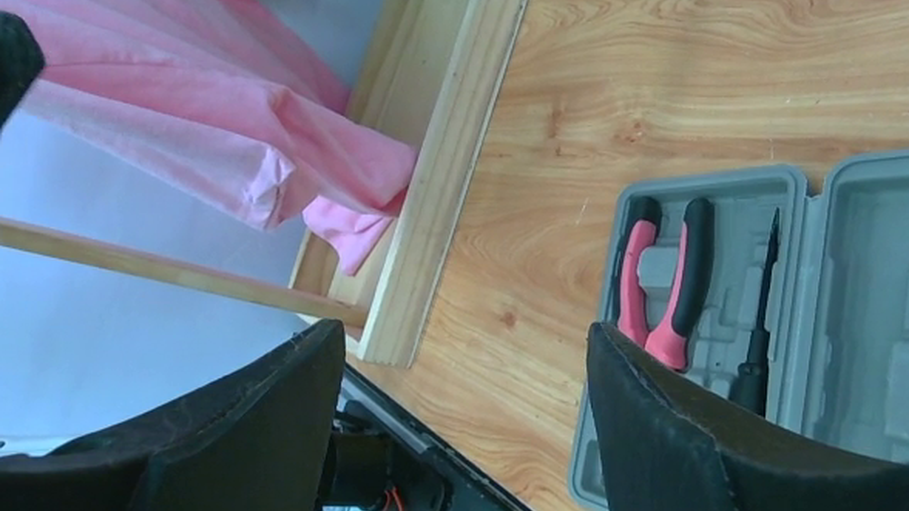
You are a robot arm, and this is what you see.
> Horizontally, is the screwdriver at [749, 388] on the left of the gripper? True or false?
false
> Is the direct distance between the tool case at [875, 321] and the gripper's fingertips at most 16 inches? True or false?
true
